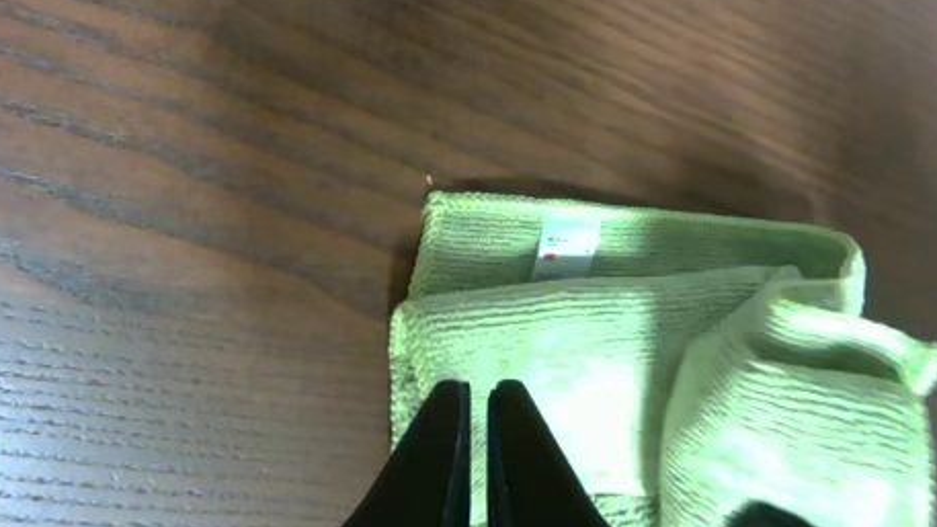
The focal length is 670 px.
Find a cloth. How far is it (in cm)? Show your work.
Location: (730, 398)
Endpoints: (390, 357), (923, 403)
Size in the image = √((923 − 390)² + (403 − 357)²) = 535 px
Actual size ≈ 12.5 cm
Depth = focal length × actual size / size in the image = 670 × 12.5 / 535 = 15.7 cm
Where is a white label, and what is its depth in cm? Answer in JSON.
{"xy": [573, 230], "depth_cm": 20.6}
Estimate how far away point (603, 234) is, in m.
0.210
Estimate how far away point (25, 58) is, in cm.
14.9
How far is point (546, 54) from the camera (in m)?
0.205
